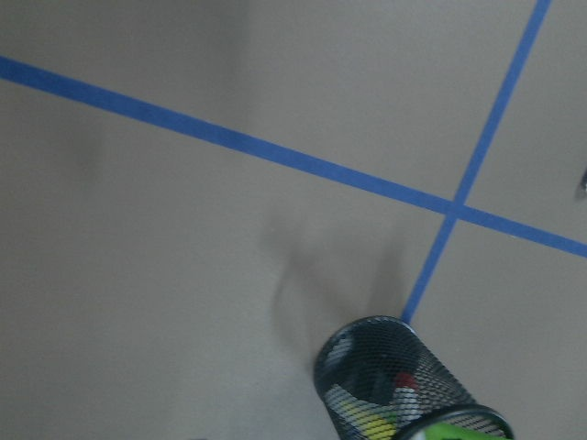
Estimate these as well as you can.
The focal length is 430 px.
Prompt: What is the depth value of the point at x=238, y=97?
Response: 230 millimeters.

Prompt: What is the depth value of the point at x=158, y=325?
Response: 260 millimeters.

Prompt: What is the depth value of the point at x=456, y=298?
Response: 314 millimeters.

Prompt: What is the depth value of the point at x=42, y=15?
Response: 196 millimeters.

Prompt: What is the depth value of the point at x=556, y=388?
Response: 378 millimeters.

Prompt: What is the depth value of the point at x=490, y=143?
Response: 279 millimeters.

